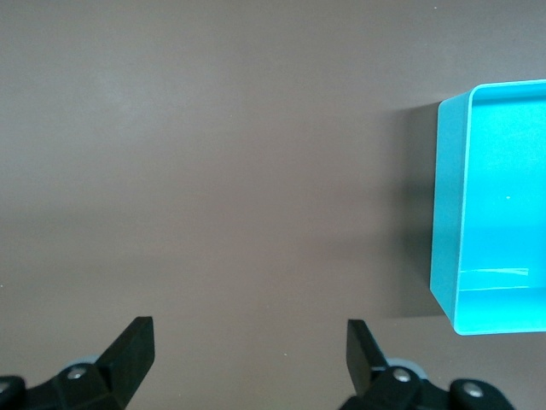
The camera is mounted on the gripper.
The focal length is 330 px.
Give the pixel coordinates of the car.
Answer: No car visible.
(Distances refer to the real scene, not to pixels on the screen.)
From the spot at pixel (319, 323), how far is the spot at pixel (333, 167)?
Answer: 10.3 inches.
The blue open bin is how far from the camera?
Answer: 19.7 inches.
